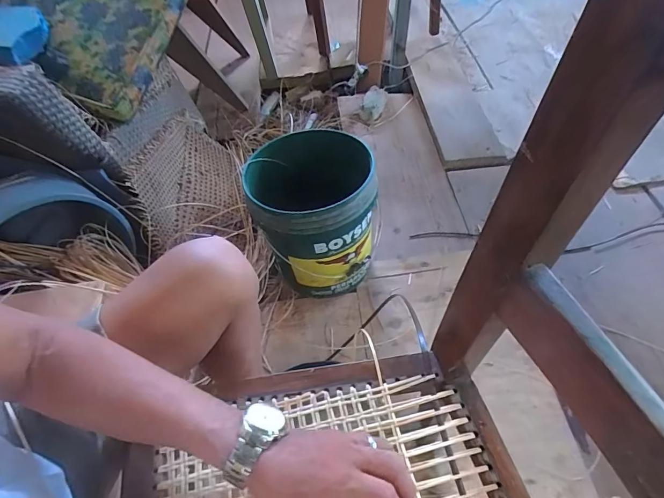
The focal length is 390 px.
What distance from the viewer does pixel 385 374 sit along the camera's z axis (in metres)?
0.459

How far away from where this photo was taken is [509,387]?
0.853 metres

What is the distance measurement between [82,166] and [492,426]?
855mm

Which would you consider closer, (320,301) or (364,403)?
(364,403)

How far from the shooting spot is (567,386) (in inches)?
10.56

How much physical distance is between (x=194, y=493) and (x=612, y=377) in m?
0.388

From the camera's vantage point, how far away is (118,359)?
373 mm

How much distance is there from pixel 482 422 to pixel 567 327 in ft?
0.708

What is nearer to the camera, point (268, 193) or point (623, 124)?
point (623, 124)

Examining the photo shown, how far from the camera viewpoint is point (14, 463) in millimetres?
378

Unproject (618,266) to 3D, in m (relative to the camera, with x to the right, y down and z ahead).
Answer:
(0.743, 0.047, 1.020)

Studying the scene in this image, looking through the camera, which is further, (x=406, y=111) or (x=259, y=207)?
(x=406, y=111)

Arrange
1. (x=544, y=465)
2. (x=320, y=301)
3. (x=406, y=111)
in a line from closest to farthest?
(x=544, y=465) < (x=320, y=301) < (x=406, y=111)

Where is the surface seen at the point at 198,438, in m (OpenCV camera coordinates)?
(-0.117, 0.167, 0.346)

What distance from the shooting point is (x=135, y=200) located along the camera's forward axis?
0.881m

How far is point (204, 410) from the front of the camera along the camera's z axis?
1.198 feet

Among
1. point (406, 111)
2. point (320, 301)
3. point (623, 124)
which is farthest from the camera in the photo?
point (406, 111)

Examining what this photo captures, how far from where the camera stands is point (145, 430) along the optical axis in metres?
0.354

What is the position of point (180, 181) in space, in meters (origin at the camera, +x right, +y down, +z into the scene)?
(-0.410, -0.184, 1.065)

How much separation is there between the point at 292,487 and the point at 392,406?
148 mm

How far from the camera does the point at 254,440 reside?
351mm

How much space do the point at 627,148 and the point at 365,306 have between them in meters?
0.796

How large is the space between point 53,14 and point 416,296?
1150mm
